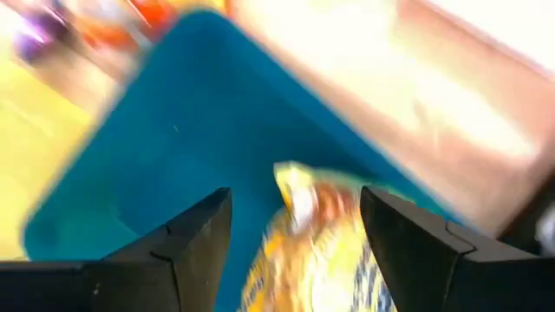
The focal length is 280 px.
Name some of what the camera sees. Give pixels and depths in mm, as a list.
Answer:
- blue bin (195, 121): 217 mm
- yellow-orange food packet (323, 247): 164 mm

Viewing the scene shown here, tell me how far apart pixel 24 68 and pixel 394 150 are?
30.7 cm

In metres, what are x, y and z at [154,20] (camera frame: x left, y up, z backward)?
(0.094, 0.104, -0.218)

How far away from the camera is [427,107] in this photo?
7.92 inches

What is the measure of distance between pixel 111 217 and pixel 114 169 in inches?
2.09

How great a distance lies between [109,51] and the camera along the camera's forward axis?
22.6 cm

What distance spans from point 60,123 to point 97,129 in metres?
0.113

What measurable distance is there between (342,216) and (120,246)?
183mm

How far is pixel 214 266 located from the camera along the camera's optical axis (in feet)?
0.280

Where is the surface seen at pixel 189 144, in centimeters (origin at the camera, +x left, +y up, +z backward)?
(6.8, 0.8, -22.0)

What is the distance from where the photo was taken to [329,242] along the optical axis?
16.4 centimetres

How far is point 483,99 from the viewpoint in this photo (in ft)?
0.643

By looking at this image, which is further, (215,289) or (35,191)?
(35,191)

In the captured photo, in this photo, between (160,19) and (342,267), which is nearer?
(342,267)

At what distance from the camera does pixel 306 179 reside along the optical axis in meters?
0.171

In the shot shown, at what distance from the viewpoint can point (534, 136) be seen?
7.64 inches

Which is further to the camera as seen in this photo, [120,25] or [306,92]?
[120,25]

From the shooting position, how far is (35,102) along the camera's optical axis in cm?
23.7
